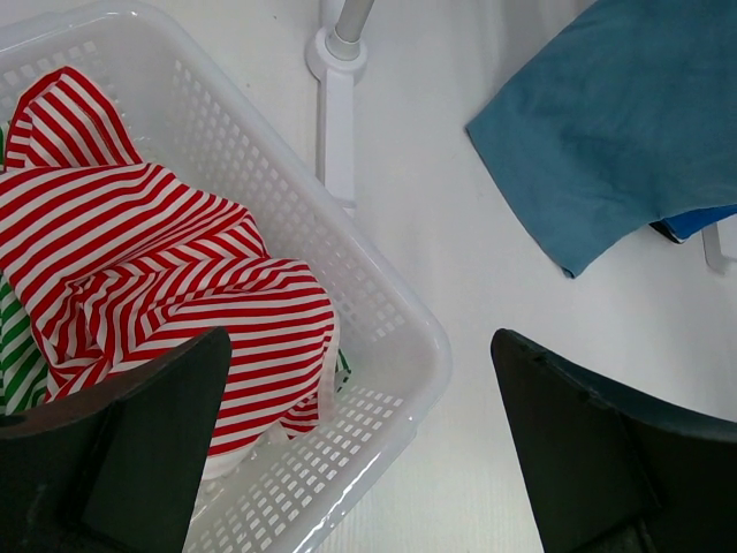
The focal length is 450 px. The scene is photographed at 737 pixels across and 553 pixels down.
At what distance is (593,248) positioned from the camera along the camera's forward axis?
0.498 meters

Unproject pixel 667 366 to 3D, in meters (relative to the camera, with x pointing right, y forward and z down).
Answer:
(0.329, 0.492, 0.095)

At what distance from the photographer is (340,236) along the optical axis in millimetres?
307

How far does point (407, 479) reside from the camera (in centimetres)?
37.4

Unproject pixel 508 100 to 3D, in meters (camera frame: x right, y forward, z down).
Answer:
(0.162, 0.523, -0.211)

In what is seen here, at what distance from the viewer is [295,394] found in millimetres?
289

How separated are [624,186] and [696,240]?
164mm

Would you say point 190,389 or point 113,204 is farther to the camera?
point 113,204

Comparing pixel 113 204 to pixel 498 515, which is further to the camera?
pixel 498 515

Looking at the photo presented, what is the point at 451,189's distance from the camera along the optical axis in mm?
469

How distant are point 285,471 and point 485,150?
0.380 metres

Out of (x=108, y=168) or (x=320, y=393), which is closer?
(x=108, y=168)

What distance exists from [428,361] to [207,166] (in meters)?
0.229

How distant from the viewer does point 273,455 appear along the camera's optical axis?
0.330 m

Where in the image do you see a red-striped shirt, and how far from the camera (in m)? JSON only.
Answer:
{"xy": [150, 265], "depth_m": 0.274}

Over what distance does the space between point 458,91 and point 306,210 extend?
29.5cm

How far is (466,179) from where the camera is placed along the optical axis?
478 mm

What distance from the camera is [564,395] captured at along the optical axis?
97 mm
